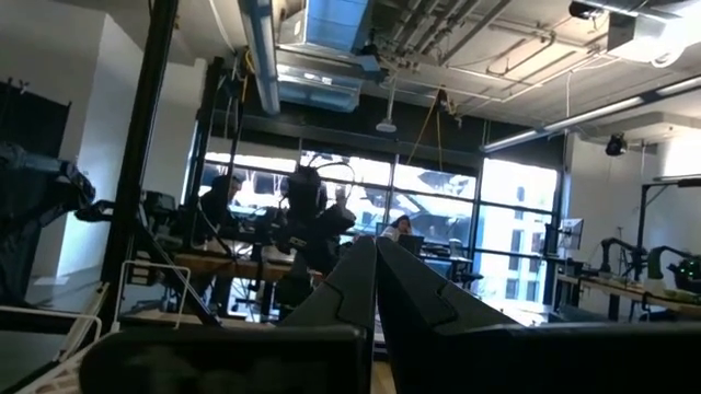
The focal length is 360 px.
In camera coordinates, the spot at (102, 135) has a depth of 3.63 m.
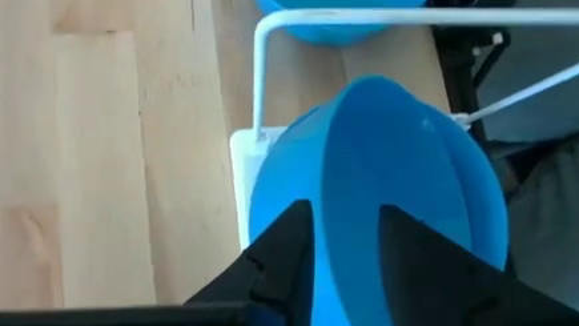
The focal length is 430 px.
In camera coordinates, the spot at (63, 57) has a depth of 0.24 m.
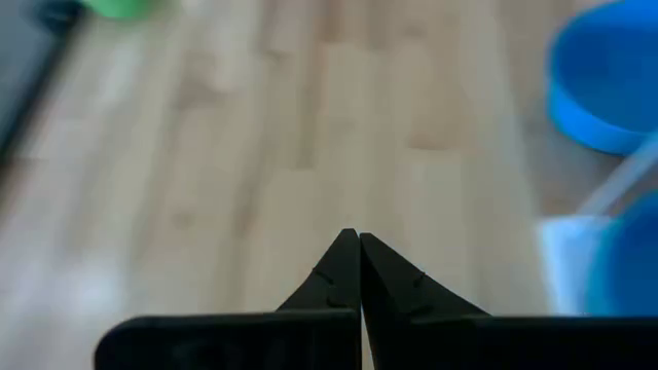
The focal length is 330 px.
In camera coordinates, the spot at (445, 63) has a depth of 0.32 m.
